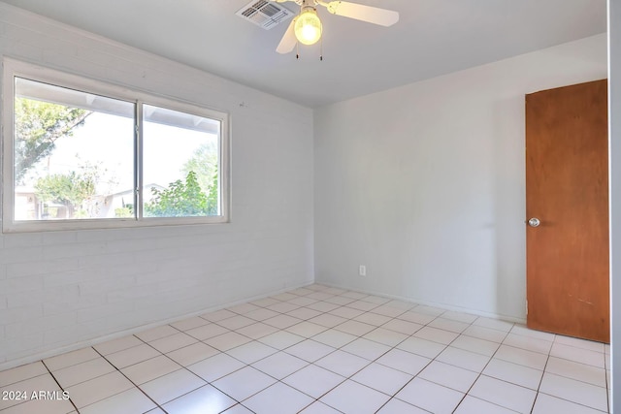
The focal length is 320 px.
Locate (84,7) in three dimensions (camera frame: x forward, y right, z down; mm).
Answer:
(2299, -1644, -1457)

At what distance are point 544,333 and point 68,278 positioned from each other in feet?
13.6

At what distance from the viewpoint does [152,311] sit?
120 inches

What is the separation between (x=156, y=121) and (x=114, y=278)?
155 cm

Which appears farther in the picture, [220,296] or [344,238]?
[344,238]

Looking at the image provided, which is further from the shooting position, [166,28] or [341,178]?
[341,178]

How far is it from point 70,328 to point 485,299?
3.85 m

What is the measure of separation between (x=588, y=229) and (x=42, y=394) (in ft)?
13.8

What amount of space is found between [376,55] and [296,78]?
0.97 meters

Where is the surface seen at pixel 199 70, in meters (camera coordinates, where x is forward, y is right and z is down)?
(3.39, -1.19, -1.47)

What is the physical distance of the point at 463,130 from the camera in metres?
3.43

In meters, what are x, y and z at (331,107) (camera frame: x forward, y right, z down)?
(4.60, 0.30, -1.46)

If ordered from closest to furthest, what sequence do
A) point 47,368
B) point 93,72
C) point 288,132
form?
point 47,368, point 93,72, point 288,132

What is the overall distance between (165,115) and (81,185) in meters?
1.05

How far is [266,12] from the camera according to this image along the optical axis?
7.55 feet

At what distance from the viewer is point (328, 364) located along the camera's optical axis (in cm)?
235

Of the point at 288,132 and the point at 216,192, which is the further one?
the point at 288,132

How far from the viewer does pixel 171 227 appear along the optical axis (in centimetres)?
320

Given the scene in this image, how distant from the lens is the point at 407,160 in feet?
12.6

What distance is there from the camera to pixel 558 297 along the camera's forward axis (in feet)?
9.25

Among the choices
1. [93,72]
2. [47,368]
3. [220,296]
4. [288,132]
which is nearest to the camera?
[47,368]

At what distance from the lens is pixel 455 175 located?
11.4ft

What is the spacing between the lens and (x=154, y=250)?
3.06m
